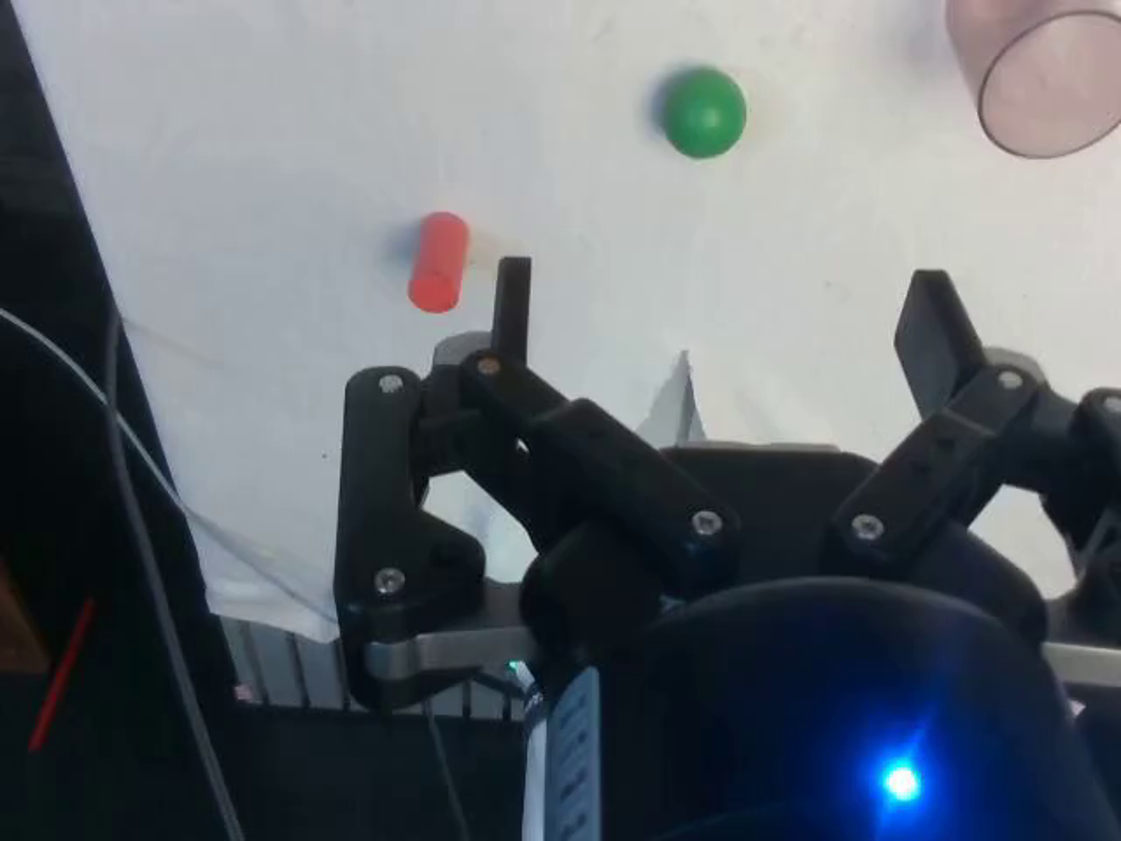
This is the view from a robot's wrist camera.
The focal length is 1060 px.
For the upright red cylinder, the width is 3.1 centimeters.
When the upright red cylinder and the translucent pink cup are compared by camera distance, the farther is the upright red cylinder.
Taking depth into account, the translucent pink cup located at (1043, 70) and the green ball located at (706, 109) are 15.5 centimeters apart.
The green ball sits 53.7 centimeters from the camera.
